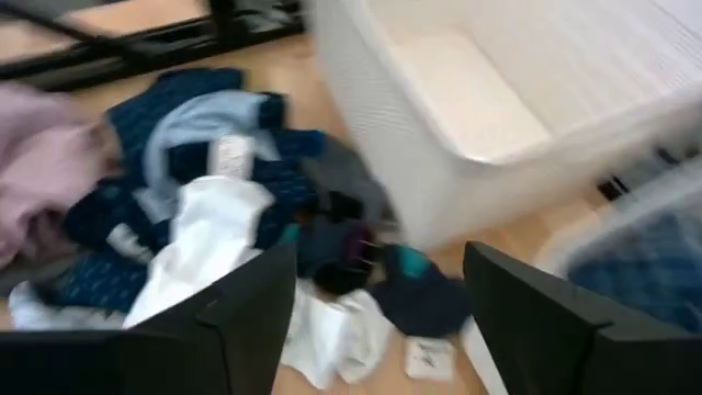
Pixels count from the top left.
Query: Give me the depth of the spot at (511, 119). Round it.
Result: 51 cm
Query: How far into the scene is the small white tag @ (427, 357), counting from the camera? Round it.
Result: 36 cm
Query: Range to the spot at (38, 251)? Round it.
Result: 35 cm
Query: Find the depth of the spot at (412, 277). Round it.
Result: 38 cm
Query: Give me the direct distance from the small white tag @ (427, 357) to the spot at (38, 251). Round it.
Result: 40 cm
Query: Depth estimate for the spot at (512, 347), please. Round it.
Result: 8 cm
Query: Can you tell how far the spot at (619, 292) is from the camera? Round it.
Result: 18 cm
